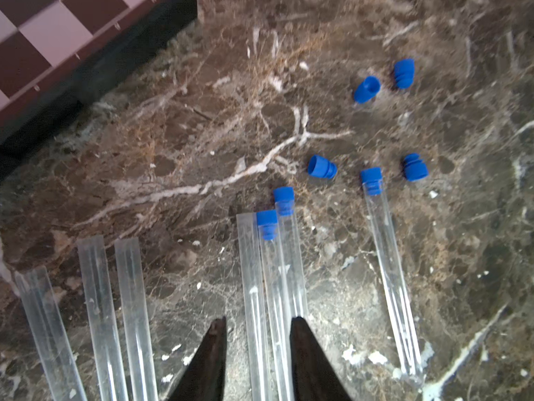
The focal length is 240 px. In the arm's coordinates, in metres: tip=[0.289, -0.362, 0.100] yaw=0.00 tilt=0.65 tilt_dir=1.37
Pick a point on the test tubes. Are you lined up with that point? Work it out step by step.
Test tubes: at (251, 282)
Where the gripper would land if lowered straight down: (238, 284)
Offset right in the image ≈ 0.010 m
Offset up in the image ≈ 0.002 m
Image right, in the arm's axes = (cos(yaw), sin(yaw)) = (cos(0.00), sin(0.00)) = (1.000, 0.000)
Image up, in the arm's axes = (-sin(yaw), cos(yaw)) = (0.000, 1.000)
Move = offset right · image right + offset up · image up = 0.010 · (1.000, 0.000) + 0.002 · (0.000, 1.000) = (0.010, 0.002) m
New position = tip + move = (0.289, -0.362) + (0.010, 0.002) = (0.299, -0.360) m
Length of the move = √(0.010² + 0.002²) = 0.010 m
Lined up (within 0.02 m)? 0.010 < 0.02, so yes
